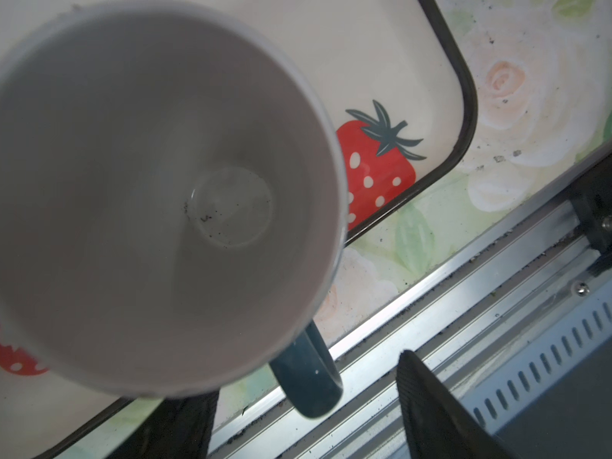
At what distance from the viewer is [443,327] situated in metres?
0.19

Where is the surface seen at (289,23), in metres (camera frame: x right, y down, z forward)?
(-0.010, -0.120, 0.157)

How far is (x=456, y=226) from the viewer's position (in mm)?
184

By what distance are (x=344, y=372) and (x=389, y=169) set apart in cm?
13.4

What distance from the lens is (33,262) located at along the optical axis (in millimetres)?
62

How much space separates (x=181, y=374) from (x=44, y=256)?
44 mm

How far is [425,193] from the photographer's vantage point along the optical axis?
7.05 inches

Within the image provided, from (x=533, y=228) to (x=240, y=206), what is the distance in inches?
8.48

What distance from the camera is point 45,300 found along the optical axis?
0.06m

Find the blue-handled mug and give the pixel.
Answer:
(152, 190)

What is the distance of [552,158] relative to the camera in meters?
0.19

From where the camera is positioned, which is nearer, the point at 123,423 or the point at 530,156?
the point at 123,423

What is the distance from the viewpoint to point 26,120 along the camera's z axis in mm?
58

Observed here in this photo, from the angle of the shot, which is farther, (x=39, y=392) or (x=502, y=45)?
(x=502, y=45)

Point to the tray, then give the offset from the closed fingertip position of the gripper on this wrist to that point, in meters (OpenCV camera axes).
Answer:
[465,100], offset (0.102, -0.126, 0.066)

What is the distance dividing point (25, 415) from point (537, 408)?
34.5 centimetres

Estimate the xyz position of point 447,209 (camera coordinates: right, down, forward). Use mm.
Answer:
(101, -14, 182)

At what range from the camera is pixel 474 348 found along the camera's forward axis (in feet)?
0.63
